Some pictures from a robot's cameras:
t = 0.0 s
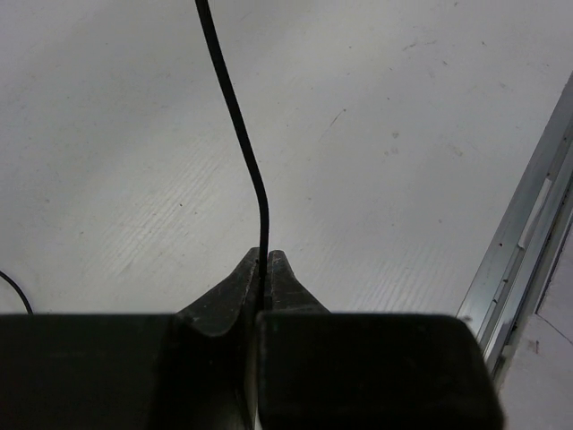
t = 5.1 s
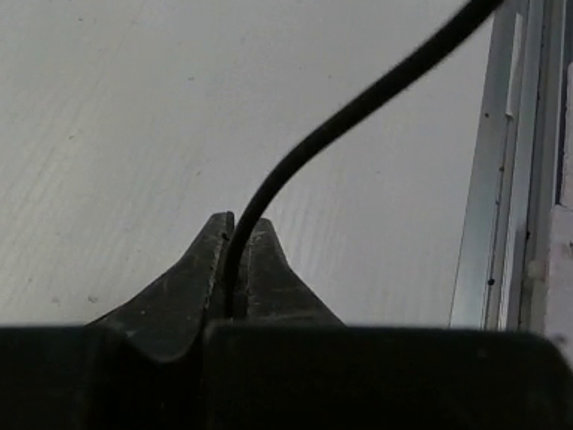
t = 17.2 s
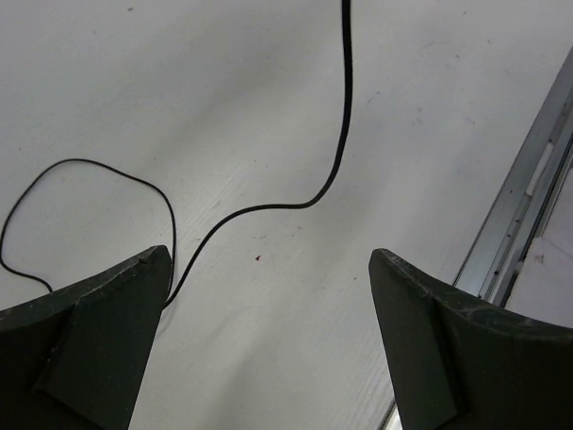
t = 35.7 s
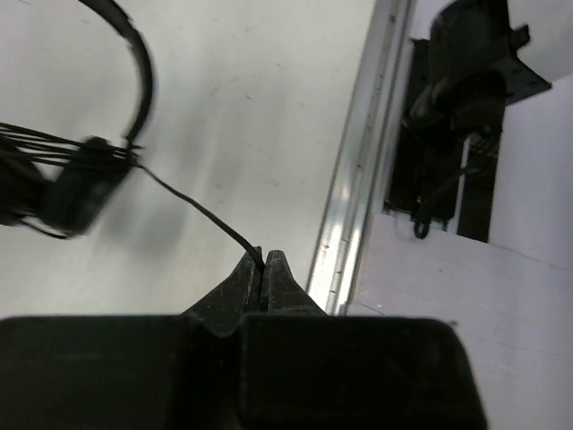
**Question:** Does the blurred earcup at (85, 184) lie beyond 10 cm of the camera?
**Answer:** Yes

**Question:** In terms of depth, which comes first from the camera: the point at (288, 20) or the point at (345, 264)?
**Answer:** point at (345, 264)

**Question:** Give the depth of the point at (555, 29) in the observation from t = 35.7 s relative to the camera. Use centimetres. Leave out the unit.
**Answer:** 19.9

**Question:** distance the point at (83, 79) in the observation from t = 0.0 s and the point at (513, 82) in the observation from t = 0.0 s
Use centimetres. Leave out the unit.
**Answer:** 38.8

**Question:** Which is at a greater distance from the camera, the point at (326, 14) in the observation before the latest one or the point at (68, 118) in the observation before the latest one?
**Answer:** point at (326, 14) in the observation before the latest one

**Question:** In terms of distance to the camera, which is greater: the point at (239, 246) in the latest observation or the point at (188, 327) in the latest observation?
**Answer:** point at (239, 246) in the latest observation

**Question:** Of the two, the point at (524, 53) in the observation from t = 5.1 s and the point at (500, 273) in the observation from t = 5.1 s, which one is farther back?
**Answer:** point at (524, 53) in the observation from t = 5.1 s

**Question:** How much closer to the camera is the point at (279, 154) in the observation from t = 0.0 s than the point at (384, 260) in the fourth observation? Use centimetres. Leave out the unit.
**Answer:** 5.2

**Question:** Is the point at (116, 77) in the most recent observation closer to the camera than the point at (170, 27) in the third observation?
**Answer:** Yes

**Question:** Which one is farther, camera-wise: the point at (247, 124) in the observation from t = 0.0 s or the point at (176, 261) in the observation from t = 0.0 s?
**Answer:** point at (247, 124) in the observation from t = 0.0 s

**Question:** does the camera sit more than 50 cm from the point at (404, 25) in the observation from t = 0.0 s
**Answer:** No

